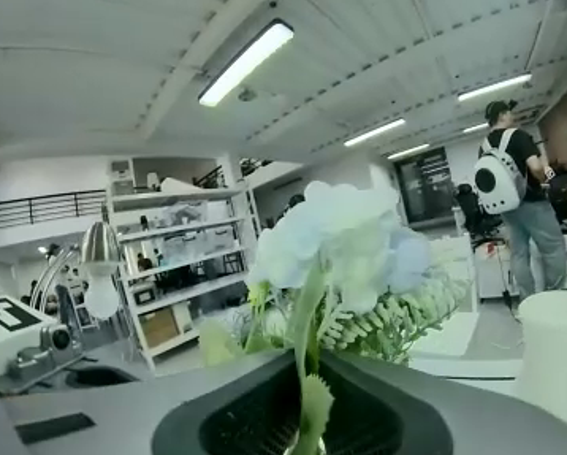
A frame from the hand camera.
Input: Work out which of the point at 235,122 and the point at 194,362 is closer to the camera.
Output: The point at 194,362.
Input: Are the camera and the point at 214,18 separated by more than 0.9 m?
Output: Yes.
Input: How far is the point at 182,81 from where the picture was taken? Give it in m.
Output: Around 2.09 m.
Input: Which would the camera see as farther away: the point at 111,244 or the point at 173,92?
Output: The point at 173,92.
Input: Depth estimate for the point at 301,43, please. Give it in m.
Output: Around 2.12 m.
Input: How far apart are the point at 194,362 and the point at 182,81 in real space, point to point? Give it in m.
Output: Around 2.81 m.
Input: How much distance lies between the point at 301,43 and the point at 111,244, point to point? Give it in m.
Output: Around 2.67 m.
